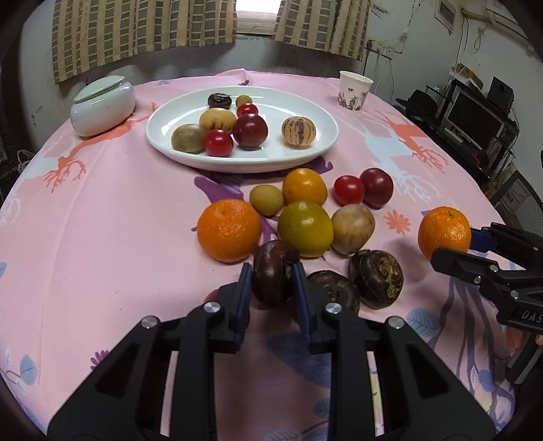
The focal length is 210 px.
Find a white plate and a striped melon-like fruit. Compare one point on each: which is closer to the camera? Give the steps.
White plate: pixel (276, 106), depth ≈ 32.5 cm
Striped melon-like fruit: pixel (298, 130), depth ≈ 22.3 cm
Compare the depths: 22.3 < 32.5
Answer: striped melon-like fruit
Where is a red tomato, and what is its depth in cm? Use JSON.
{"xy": [349, 190], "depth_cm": 18.6}
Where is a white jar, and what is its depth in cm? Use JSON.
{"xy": [114, 108], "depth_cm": 24.0}
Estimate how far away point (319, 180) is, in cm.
17.1
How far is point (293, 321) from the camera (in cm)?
12.5
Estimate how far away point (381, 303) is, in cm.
12.0
